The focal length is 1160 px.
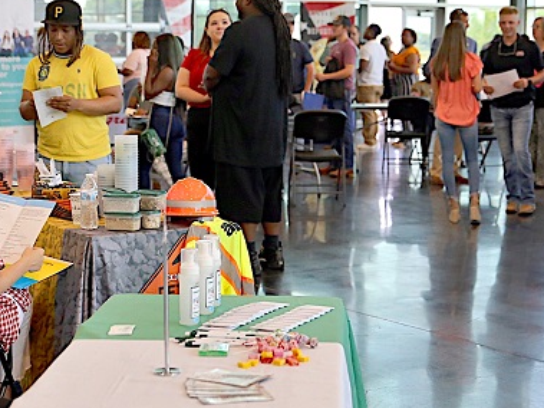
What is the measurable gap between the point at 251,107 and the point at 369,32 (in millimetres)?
8671

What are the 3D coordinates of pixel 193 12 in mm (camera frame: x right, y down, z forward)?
(-979, -2377, 14338)

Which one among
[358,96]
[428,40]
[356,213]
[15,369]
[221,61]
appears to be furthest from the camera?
[428,40]

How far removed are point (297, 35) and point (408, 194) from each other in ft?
15.6

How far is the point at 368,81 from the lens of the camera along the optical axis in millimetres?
13960

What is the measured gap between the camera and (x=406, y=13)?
59.6 feet

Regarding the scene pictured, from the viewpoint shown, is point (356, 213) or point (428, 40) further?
point (428, 40)

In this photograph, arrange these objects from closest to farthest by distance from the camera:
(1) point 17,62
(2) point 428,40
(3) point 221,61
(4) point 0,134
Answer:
1. (4) point 0,134
2. (3) point 221,61
3. (1) point 17,62
4. (2) point 428,40

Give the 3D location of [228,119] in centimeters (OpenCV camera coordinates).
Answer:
(-21, -41, 564)

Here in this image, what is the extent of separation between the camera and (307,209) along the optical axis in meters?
9.16

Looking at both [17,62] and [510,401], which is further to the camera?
[17,62]

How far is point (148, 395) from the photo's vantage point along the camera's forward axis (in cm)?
204

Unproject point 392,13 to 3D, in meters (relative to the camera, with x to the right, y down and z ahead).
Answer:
(1.89, -2.97, 18.06)

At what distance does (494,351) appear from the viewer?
4901 millimetres

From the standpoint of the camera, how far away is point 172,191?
12.6 ft

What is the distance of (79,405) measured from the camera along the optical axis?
78.7 inches

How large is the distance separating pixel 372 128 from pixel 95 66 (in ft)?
32.4

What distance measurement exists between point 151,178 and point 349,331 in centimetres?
465

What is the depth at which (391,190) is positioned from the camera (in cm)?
1025

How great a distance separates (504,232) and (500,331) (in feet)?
9.30

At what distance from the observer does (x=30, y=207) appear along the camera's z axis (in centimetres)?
382

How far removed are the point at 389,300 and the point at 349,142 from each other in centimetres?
522
